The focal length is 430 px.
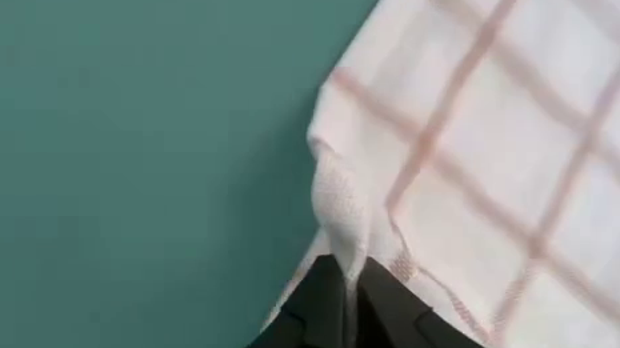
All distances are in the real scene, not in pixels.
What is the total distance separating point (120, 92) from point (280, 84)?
59 millimetres

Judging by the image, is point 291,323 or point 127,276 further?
point 127,276

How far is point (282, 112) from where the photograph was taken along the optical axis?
168 mm

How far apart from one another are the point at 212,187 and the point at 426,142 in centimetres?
8.2

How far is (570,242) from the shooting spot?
180 millimetres

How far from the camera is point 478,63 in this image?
0.180 metres

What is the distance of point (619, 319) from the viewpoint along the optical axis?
0.181 meters

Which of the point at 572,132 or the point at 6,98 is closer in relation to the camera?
the point at 6,98

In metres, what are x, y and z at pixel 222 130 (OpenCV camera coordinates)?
(-0.033, -0.016, 0.160)

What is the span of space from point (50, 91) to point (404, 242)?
13.3 centimetres

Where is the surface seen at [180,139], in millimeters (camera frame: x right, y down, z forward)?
(-47, -12, 154)

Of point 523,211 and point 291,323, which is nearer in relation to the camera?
point 291,323

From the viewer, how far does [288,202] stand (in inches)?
6.40

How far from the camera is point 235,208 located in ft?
0.511

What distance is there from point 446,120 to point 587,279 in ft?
0.296

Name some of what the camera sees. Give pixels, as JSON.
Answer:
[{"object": "cloth", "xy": [343, 247]}]

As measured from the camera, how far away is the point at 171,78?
0.158m

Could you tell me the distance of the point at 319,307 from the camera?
7.4 cm
